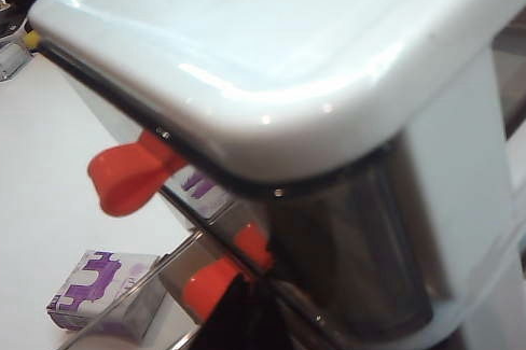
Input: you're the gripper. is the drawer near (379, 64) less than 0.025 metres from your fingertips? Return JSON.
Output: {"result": false}
